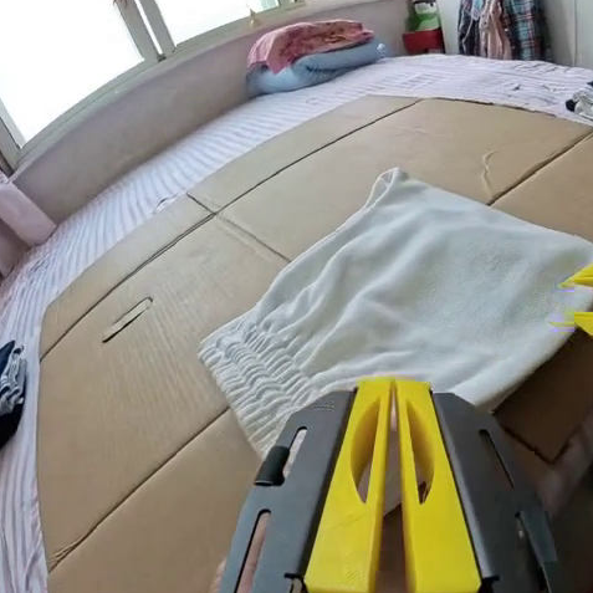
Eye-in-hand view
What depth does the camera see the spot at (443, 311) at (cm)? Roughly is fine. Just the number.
37
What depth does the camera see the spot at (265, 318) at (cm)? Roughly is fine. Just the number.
45
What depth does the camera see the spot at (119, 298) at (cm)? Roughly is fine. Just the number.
85
